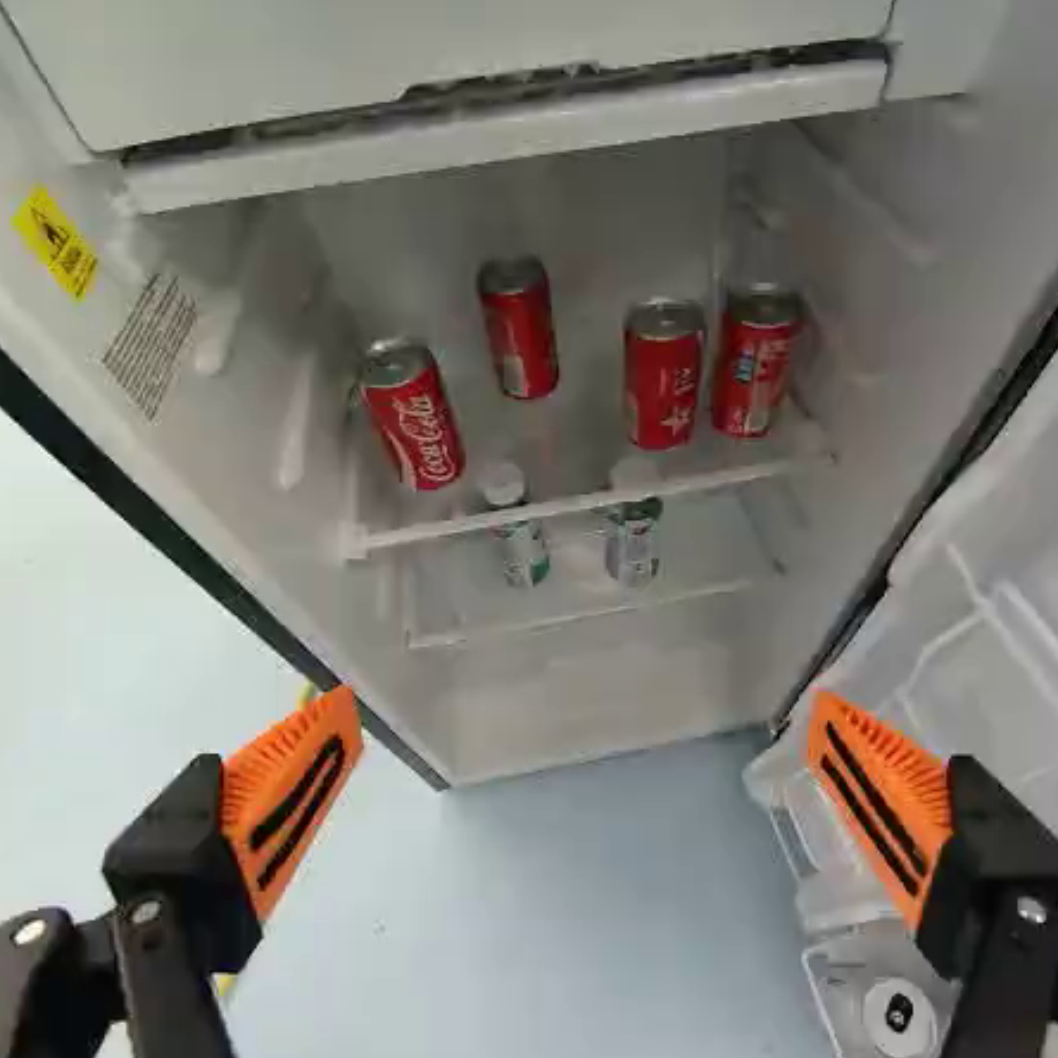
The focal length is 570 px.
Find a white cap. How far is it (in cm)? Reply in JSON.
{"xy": [500, 481], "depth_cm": 50.4}
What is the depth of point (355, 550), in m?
0.43
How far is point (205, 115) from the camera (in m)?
0.21
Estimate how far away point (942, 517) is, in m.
0.26
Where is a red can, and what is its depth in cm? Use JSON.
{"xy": [400, 386], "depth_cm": 37.8}
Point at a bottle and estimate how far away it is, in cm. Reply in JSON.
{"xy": [526, 557], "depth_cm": 56.3}
